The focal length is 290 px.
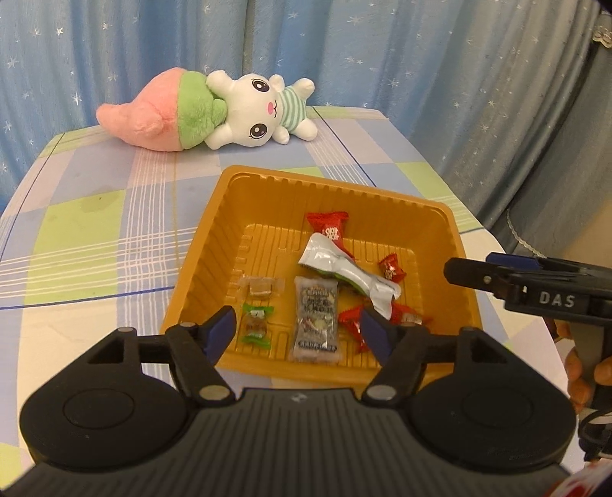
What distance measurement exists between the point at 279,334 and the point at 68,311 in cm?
24.1

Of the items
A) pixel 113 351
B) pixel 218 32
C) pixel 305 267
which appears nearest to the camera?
pixel 113 351

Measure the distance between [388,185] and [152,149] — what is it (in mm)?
390

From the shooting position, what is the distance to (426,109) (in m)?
0.78

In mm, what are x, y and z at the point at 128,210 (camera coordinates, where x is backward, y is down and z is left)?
(-336, -44, 231)

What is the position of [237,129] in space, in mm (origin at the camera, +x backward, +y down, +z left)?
(-408, -175, 94)

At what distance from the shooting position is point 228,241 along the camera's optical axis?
11.46 inches

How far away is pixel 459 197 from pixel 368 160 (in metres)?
0.96

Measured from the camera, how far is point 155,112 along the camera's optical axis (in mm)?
322

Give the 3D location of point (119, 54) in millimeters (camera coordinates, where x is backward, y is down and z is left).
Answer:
(-426, -410, 391)

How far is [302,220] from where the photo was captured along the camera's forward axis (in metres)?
0.34

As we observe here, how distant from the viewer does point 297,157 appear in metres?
0.45

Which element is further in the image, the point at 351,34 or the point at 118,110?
the point at 351,34

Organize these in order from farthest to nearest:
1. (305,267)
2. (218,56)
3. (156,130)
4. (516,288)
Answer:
(218,56), (156,130), (305,267), (516,288)

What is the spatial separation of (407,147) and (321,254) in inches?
14.68

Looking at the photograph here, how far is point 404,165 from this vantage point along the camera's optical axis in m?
0.48

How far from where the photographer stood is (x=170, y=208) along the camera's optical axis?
13.68 inches

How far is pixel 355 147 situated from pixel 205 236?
0.35m

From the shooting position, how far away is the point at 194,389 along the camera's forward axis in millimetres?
59

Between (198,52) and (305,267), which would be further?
(198,52)

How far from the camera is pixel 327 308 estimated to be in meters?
0.26

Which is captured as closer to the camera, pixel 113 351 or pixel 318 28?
pixel 113 351

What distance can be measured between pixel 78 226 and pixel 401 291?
0.42m
